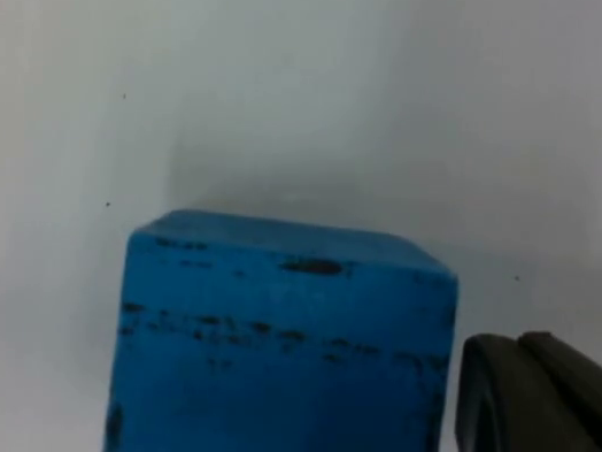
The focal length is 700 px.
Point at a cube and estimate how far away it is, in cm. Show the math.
Pixel: (279, 337)
Edges: (119, 327), (449, 366)
Size in pixels = √((449 - 119)² + (366 - 327)²) = 332 px
True size ≈ 4.9 cm
Depth = focal length · true size / size in pixels = 700 · 4.9 / 332 = 10.3 cm
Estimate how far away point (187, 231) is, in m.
0.116
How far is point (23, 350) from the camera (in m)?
0.160
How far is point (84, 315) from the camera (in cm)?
15.9
